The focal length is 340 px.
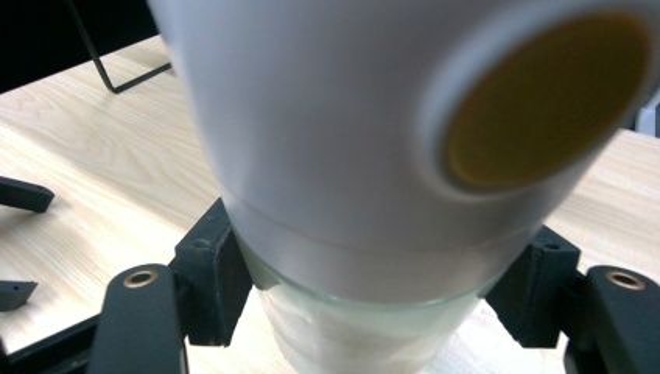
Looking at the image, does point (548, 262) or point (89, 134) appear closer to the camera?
point (548, 262)

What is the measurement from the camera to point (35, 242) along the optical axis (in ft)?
0.92

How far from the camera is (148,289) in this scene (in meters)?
0.06

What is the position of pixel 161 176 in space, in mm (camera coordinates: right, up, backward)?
(-168, 10, -337)

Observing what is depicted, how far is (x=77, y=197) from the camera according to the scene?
31.8 centimetres

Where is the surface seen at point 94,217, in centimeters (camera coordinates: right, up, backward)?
(-21.1, -2.7, -30.2)

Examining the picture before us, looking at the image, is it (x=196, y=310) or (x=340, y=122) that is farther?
(x=196, y=310)

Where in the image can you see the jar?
[351, 194]

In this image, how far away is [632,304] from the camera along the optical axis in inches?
2.28

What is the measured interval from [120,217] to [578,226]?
1.326 feet

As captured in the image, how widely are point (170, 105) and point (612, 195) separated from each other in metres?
0.50

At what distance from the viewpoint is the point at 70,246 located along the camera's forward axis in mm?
279

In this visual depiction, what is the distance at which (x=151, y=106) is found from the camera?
0.42 m

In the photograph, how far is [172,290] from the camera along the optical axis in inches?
2.40

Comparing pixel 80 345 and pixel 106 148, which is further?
pixel 106 148

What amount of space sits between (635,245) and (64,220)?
491mm

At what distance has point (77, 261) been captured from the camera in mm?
270

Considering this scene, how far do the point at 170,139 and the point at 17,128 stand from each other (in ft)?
0.60
